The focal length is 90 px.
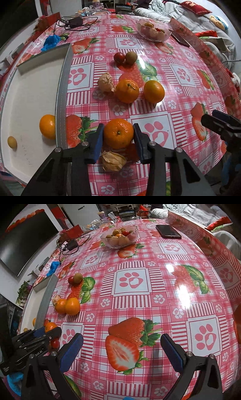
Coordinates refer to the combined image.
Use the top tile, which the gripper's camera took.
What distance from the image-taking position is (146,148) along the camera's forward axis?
7.2 centimetres

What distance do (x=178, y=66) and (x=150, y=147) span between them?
228 millimetres

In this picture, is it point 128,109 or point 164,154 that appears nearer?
point 164,154

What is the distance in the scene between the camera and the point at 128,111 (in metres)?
0.139

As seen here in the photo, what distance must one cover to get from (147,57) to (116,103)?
142mm

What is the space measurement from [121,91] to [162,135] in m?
0.091

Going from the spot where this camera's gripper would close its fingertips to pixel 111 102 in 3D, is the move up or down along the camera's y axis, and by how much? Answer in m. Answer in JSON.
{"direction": "up", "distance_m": 0.035}

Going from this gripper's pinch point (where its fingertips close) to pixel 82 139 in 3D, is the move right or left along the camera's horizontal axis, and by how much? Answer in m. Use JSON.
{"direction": "left", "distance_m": 0.050}

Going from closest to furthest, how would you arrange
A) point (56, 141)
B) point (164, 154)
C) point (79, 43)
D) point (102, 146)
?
point (164, 154), point (56, 141), point (102, 146), point (79, 43)

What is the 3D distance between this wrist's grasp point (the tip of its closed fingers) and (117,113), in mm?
20

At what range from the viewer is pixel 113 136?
95mm

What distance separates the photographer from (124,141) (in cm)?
9.4

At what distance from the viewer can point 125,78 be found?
0.538ft

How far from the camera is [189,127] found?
13.1 centimetres

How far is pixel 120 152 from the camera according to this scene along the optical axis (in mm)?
113

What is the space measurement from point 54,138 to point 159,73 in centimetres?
22.0

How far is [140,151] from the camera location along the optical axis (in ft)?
0.241

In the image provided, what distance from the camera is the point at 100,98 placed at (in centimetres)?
14.5

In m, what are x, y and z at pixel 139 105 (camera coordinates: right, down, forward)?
(0.033, 0.005, 0.143)

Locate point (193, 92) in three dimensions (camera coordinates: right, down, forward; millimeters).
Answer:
(178, -24, 165)

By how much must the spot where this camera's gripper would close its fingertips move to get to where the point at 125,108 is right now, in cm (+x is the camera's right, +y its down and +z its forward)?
(1.2, -2.6, 0.9)

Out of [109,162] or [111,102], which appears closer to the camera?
[109,162]

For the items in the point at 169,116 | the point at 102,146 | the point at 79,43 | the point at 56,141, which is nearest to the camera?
the point at 56,141

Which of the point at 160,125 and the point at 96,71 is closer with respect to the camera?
the point at 160,125

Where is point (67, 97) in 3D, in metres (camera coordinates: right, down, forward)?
(-0.087, -0.010, 0.143)

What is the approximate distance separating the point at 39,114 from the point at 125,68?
18.7cm

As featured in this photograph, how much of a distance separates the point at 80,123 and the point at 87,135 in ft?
0.069
